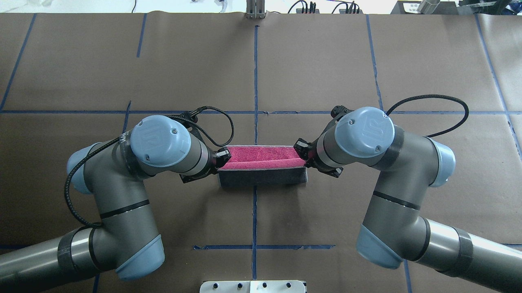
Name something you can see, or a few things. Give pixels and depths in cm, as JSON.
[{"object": "small metal cup", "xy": [426, 6], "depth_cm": 107.8}, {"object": "aluminium frame post", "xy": [255, 9], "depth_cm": 99.2}]
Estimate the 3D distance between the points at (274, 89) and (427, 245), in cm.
63.2
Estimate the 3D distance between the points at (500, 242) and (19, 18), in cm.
169.1
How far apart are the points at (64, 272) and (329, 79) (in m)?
0.84
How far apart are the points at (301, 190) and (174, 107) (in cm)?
47.2
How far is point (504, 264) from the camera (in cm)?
43.3
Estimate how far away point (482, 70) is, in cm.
96.7
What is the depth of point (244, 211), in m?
0.79
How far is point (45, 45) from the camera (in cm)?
98.0
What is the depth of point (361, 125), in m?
0.42
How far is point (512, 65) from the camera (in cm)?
97.5
